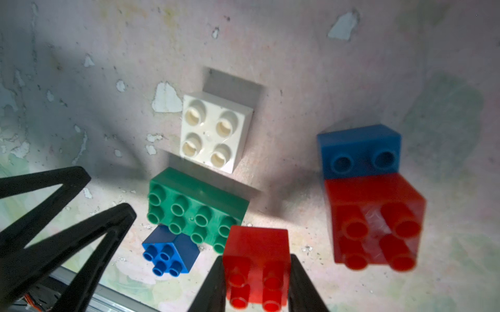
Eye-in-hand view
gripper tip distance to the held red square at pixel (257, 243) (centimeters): 1.2
